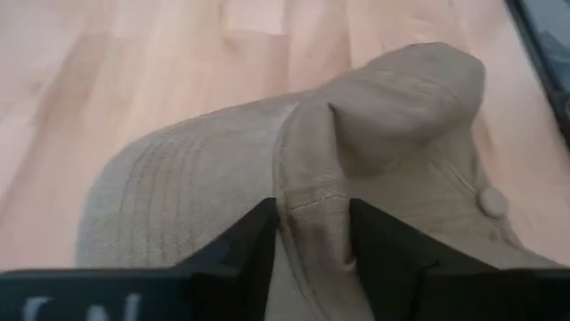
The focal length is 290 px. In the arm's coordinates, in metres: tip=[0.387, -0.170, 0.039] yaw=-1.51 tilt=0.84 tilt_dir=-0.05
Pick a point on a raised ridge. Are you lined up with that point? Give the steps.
Raised ridge: pixel (307, 201)
Where the gripper would land if lowered straight down: (314, 213)
Offset right in the picture ≈ -0.005 m
Offset up in the picture ≈ -0.001 m
Picture right, in the arm's axes = (cos(yaw), sin(yaw)) = (cos(-1.51), sin(-1.51)) = (0.061, -0.998)
Picture up, in the arm's axes = (-sin(yaw), cos(yaw)) = (0.998, 0.061)
Move = offset right * picture right + offset up * picture up = -0.005 * (0.061, -0.998) + (-0.001) * (0.998, 0.061) = (-0.001, 0.005) m
Goal = tip + move = (0.387, -0.170) + (-0.001, 0.005) = (0.386, -0.165) m
Length of the move = sqrt((-0.001)^2 + 0.005^2) = 0.005 m
Lined up (within 0.02 m)? 0.005 < 0.02, so yes
